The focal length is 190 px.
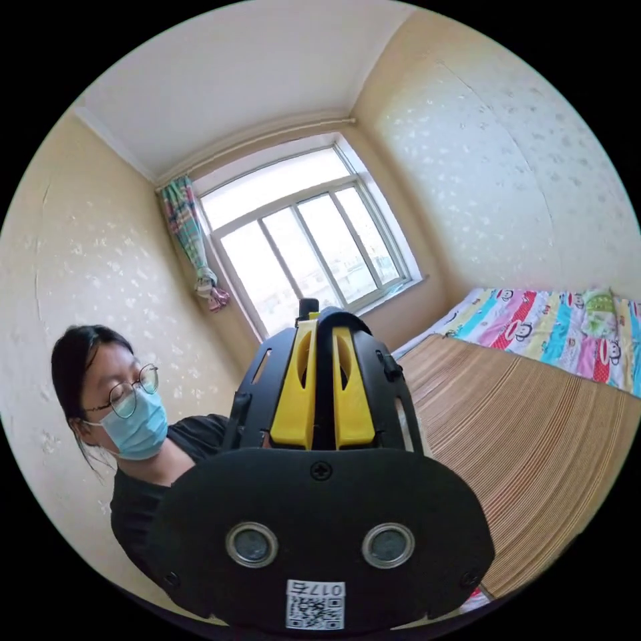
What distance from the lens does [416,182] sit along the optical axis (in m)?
1.388

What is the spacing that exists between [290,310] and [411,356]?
110.3 centimetres

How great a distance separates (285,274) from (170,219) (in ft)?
3.928

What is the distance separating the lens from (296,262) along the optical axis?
169.5 cm

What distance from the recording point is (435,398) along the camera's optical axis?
769 millimetres

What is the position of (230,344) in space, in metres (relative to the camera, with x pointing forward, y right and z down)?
(1.503, -0.774, 0.163)

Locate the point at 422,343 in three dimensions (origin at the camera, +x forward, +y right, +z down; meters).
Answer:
(1.220, 0.739, 0.126)

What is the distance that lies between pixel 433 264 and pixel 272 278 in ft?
5.460

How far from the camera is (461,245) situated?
1342 mm

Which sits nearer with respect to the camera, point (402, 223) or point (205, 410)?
point (205, 410)

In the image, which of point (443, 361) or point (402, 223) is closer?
point (443, 361)

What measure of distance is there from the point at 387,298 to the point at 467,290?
85.9 centimetres

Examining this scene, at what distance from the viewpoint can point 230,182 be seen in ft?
4.880

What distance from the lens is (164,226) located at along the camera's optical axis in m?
1.171

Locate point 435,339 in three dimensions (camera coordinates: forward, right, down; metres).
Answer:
(1.173, 0.818, 0.096)

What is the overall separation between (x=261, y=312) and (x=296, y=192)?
1.262m

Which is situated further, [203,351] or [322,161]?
[322,161]

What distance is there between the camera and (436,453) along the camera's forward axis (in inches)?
20.90

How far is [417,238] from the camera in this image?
65.81 inches

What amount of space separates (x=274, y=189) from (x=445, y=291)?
6.955 feet

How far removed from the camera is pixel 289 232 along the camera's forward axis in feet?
5.440
